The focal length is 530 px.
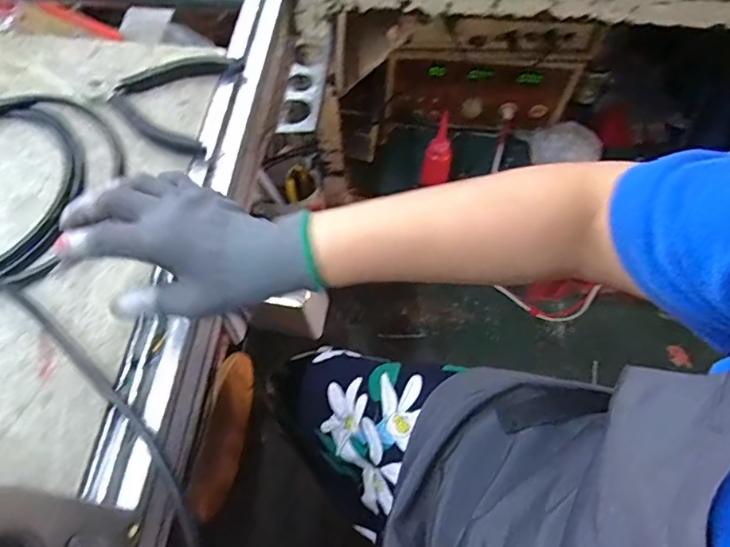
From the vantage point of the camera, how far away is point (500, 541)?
1.269 feet

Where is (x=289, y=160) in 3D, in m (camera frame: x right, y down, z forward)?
(-0.135, -0.200, 0.929)

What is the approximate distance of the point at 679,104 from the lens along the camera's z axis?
3.083 ft

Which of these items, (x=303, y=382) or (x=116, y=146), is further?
(x=303, y=382)

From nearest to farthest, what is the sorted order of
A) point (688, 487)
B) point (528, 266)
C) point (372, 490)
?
point (688, 487) → point (528, 266) → point (372, 490)

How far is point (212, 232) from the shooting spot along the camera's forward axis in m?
0.324

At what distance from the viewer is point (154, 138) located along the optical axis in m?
0.484

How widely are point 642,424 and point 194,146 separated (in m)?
0.404

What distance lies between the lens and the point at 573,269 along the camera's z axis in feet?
1.136

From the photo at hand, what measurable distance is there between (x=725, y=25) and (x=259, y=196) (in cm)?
67.0

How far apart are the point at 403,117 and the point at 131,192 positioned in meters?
0.740

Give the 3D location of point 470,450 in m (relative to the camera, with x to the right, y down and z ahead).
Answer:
(0.091, 0.153, 0.464)

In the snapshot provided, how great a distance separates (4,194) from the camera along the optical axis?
18.24 inches

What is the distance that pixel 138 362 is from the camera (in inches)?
15.63

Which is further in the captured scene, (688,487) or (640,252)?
(640,252)

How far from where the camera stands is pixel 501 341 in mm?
1179

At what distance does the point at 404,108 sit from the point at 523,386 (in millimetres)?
657

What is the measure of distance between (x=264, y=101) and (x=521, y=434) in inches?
16.00

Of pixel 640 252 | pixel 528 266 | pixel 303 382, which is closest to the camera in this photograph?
pixel 640 252

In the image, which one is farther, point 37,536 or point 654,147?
point 654,147

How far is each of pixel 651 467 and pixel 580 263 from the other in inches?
5.39

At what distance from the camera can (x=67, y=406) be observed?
0.377 m

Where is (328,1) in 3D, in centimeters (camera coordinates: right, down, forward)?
(-4.2, -30.5, 59.2)
